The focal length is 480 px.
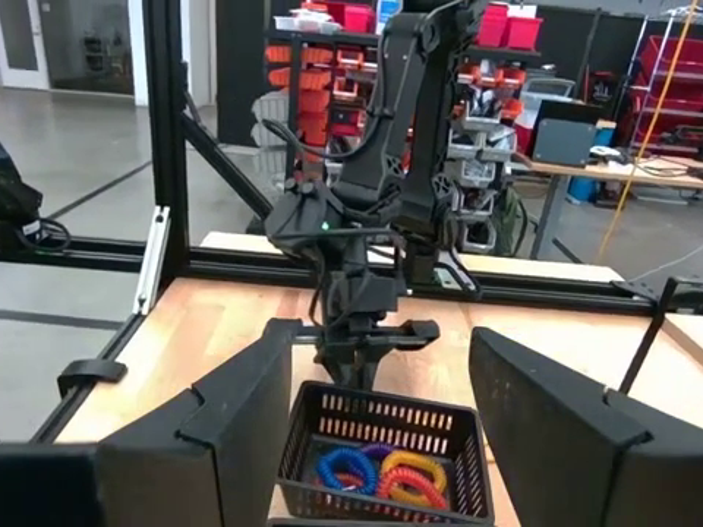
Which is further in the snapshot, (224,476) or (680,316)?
(680,316)

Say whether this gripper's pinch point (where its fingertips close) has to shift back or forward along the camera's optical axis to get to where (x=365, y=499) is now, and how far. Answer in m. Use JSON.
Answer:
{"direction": "forward", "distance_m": 0.216}

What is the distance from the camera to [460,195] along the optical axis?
229.7 centimetres

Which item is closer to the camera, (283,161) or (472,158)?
(472,158)

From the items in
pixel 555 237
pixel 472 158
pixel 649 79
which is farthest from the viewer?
pixel 649 79

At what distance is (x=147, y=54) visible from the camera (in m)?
0.556

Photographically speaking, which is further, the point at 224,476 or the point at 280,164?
the point at 280,164

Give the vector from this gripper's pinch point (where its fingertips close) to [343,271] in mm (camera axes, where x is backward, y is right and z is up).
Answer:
(-374, -15, 11)

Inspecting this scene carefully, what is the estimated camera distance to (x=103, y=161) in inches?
146.54

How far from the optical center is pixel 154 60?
1.836 ft

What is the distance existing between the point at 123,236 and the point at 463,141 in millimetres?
1899

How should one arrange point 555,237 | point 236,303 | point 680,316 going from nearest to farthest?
point 680,316 → point 236,303 → point 555,237

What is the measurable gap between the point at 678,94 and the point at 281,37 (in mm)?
3250

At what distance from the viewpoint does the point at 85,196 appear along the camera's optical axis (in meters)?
3.053

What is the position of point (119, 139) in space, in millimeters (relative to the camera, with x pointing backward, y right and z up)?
(-4351, -2175, 1160)

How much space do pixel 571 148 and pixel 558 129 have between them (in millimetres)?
106

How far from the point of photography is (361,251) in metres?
0.484

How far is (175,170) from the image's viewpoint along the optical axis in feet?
2.029

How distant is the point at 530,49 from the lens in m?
2.050

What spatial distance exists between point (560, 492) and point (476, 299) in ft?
2.155

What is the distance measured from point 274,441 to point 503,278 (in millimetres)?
716

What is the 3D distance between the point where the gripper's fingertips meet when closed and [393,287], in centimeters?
36.5

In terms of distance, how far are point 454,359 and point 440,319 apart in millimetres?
88

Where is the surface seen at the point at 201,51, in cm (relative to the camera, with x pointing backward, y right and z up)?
(-418.2, -134.3, 189.1)

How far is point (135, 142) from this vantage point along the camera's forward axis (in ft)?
14.142

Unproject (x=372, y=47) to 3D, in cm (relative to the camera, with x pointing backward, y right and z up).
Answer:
(-206.9, 9.1, 94.0)

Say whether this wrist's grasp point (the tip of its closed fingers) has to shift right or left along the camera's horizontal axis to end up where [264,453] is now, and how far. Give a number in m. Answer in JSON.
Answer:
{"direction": "left", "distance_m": 0.021}
